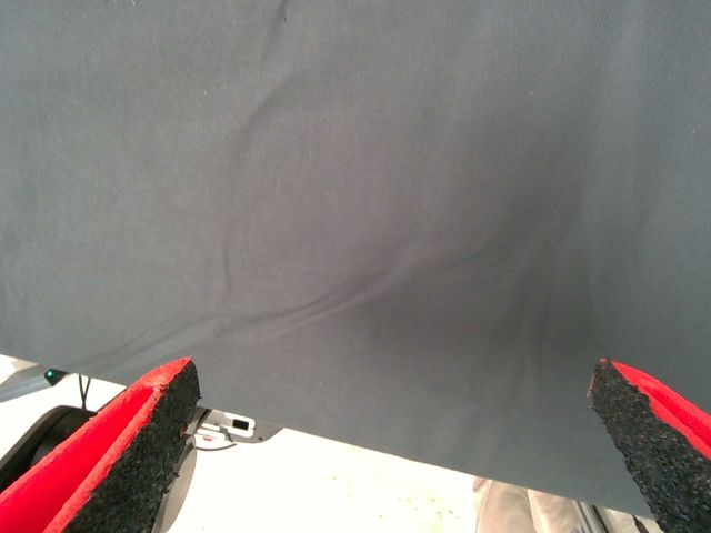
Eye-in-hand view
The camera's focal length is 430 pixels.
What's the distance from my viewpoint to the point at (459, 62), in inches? 7 in.
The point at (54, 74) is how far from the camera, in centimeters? 18 cm.
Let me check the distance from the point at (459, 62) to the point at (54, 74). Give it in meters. 0.17 m.
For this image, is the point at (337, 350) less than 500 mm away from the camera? Yes.
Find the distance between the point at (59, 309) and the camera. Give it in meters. 0.22 m.
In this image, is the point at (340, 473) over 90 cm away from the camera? Yes.
